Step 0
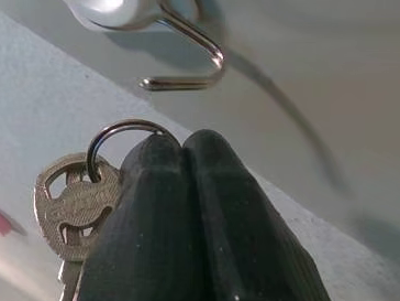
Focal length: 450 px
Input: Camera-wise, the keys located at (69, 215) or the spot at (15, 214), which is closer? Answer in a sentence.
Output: Depth-wise, of the keys located at (69, 215) and the spot at (15, 214), the nearer is the keys located at (69, 215).
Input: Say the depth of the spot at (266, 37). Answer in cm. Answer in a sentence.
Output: Seen from the camera, the spot at (266, 37) lies at a depth of 10.3cm.
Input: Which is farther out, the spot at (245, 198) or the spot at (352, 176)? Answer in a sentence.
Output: Between the spot at (245, 198) and the spot at (352, 176), the object deeper in the scene is the spot at (352, 176).
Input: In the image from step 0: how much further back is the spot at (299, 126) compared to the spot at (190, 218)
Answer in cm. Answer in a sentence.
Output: From the viewpoint, the spot at (299, 126) is farther than the spot at (190, 218) by approximately 5.2cm.
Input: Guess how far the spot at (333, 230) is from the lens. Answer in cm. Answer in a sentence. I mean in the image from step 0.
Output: The estimated depth of the spot at (333, 230) from the camera is 15.6cm.
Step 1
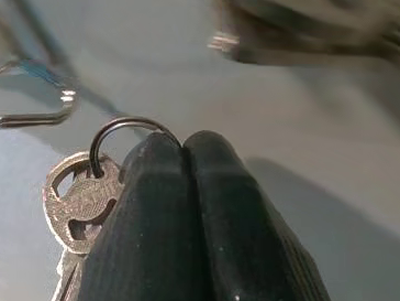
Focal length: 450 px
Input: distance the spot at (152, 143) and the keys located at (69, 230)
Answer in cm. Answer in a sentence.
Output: Measured point to point, the spot at (152, 143) and the keys located at (69, 230) are 3.0cm apart.
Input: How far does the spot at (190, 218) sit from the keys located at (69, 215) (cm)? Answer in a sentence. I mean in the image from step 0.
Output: The 3D distance between the keys located at (69, 215) and the spot at (190, 218) comes to 4.8cm.
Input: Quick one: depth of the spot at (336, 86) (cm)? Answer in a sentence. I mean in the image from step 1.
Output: The depth of the spot at (336, 86) is 8.4cm.
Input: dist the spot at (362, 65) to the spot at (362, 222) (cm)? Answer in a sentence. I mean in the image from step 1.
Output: From the spot at (362, 65) to the spot at (362, 222) it is 5.0cm.
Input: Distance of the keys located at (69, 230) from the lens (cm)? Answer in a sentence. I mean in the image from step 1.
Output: The camera's distance to the keys located at (69, 230) comes out to 10.4cm.
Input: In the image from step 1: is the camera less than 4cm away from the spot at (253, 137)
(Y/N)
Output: N
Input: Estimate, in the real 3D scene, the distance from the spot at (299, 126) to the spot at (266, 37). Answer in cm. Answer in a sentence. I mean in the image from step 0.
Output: The actual distance between the spot at (299, 126) and the spot at (266, 37) is close to 2.9cm.
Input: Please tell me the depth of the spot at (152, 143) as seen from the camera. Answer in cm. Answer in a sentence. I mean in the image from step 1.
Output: The spot at (152, 143) sits 9.5cm from the camera.
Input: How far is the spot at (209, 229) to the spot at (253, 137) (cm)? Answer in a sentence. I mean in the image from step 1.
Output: The vector from the spot at (209, 229) to the spot at (253, 137) has a length of 4.0cm.
